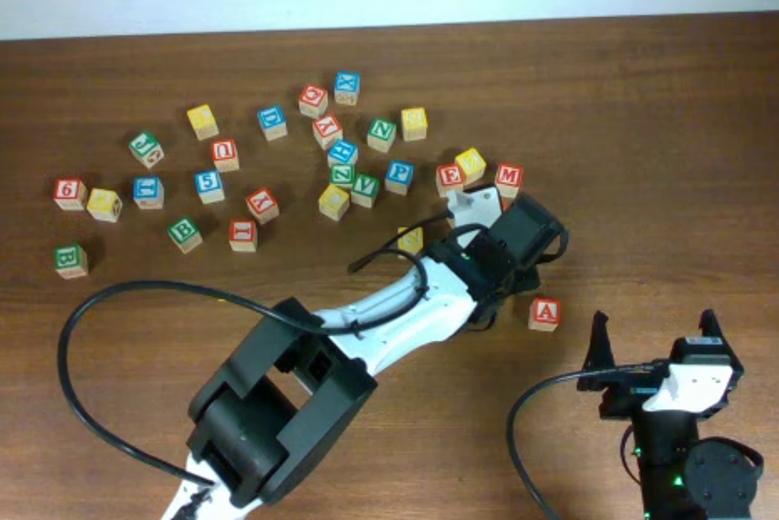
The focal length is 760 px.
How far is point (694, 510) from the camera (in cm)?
61.0
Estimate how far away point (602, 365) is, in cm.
71.3
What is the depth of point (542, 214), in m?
0.719
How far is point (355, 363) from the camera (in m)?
0.525
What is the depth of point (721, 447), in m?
0.611
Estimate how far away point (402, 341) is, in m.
0.579
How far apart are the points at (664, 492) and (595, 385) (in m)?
0.120
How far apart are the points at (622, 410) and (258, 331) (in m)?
0.392
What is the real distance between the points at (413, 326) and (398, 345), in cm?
2.5
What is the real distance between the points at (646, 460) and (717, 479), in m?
0.102
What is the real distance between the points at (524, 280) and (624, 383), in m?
0.184
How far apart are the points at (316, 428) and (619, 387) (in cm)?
32.7
